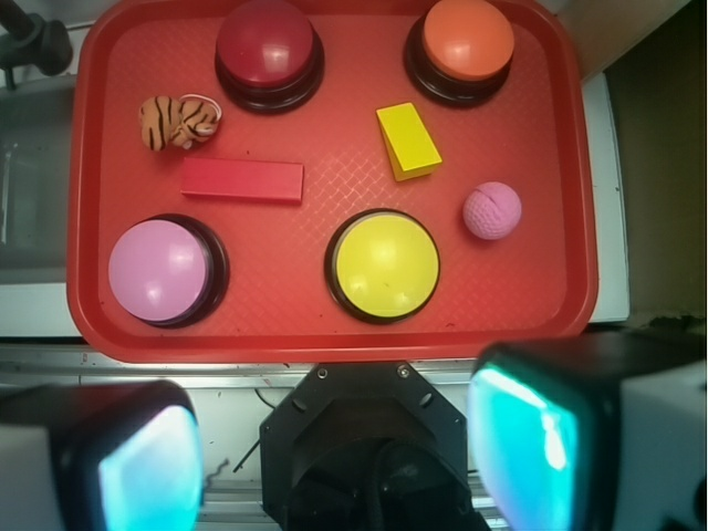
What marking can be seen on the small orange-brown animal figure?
It has dark stripes like a tiger's.

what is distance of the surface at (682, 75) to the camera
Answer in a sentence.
It's about 9.2 inches away.

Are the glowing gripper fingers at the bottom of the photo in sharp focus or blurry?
The glowing gripper fingers are blurry and out of focus.

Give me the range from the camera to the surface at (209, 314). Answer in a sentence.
That's 11.2 inches.

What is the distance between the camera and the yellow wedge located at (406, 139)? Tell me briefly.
Roughly 10.8 inches.

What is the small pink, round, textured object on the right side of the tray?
A pink ball

